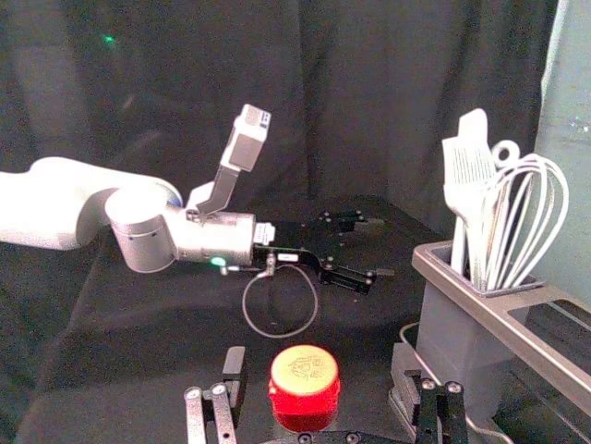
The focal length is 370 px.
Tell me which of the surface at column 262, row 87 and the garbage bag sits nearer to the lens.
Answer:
Not in this picture
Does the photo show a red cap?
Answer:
Yes
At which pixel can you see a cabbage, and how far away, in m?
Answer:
Not found
